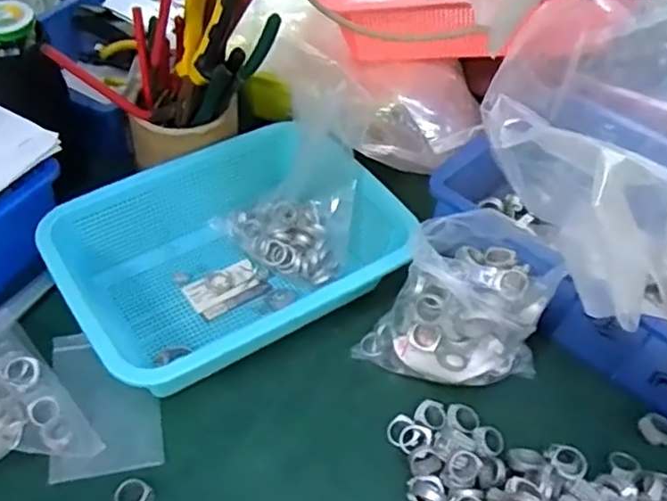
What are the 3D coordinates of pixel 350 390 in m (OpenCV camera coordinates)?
(0.013, 0.109, 0.500)

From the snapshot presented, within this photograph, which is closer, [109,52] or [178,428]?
[178,428]

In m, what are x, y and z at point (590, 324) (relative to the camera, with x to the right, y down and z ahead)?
(0.195, 0.057, 0.511)

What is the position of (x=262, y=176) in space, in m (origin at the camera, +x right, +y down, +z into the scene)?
(-0.068, -0.068, 0.612)

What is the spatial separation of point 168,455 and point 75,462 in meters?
0.067

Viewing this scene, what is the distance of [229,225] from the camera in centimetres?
60.2

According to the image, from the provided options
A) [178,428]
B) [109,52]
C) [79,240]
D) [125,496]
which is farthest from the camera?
[109,52]

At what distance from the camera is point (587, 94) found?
0.588 metres

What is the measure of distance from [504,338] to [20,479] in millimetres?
356

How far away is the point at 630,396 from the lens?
0.516 metres

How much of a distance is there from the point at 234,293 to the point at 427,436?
7.96 inches

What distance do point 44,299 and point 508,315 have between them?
1.236 ft

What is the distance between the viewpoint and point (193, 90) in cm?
55.7

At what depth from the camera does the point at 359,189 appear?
1.807ft

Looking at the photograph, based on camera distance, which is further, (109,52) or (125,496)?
(109,52)

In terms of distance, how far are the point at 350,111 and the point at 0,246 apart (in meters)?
0.306

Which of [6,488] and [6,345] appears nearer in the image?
[6,488]

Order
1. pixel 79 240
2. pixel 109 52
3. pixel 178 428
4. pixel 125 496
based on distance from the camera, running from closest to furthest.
pixel 125 496
pixel 178 428
pixel 79 240
pixel 109 52

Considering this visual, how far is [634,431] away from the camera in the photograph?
502 mm

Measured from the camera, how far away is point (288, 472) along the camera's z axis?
1.487 ft

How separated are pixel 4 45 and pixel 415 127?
357 millimetres

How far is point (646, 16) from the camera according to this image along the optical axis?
540 millimetres

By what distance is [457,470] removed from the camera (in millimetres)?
446
